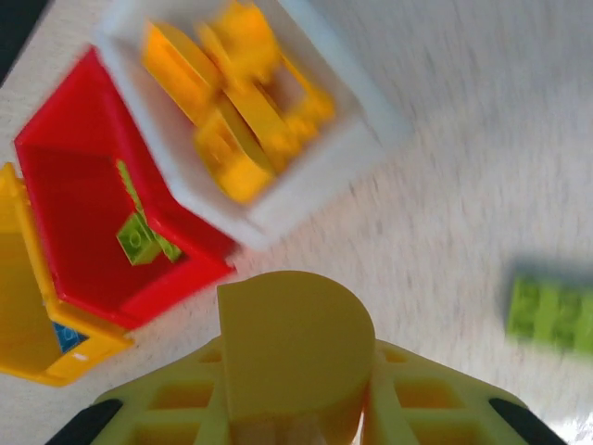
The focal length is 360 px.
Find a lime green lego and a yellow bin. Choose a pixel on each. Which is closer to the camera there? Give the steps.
Lime green lego: pixel (550, 312), depth ≈ 17.1 cm
Yellow bin: pixel (52, 342), depth ≈ 35.4 cm
Compare the depths: 17.1 < 35.4
Answer: lime green lego
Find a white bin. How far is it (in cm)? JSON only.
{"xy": [367, 129], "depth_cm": 19.1}
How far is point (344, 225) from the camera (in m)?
0.24
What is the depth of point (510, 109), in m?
0.20
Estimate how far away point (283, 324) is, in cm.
7.6
